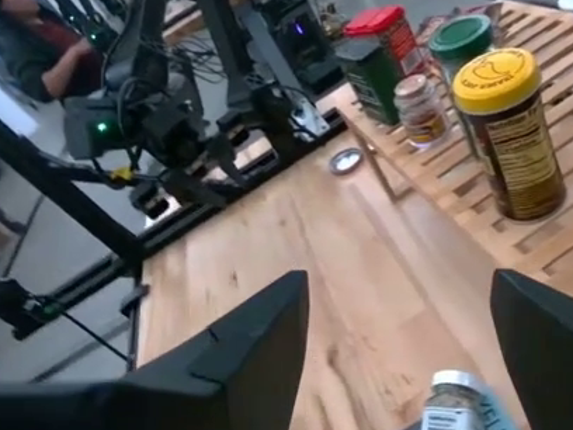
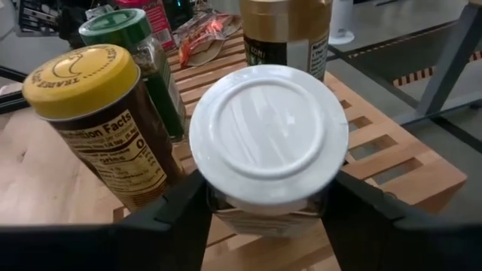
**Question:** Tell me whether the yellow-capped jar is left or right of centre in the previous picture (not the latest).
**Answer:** Right.

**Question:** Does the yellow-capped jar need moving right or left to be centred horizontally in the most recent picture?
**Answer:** Right.

